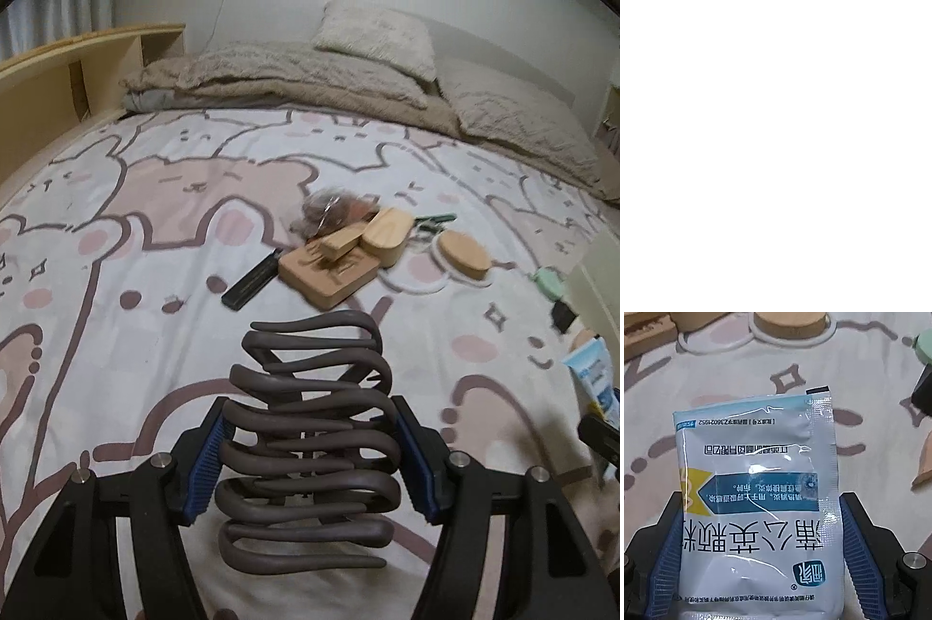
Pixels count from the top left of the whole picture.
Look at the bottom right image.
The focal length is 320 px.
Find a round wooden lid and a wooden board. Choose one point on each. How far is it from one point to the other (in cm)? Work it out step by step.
Round wooden lid: at (788, 316), depth ≈ 26.6 cm
Wooden board: at (639, 337), depth ≈ 27.8 cm
Gap in the image plane ≈ 14.0 cm
Depth gap = 27.8 - 26.6 = 1.2 cm
Distance = √(gap in the image plane² + depth gap²) = √(14.0² + 1.2²) = 14.1 cm
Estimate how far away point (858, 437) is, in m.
0.203
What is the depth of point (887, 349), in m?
0.254
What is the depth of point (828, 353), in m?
0.257
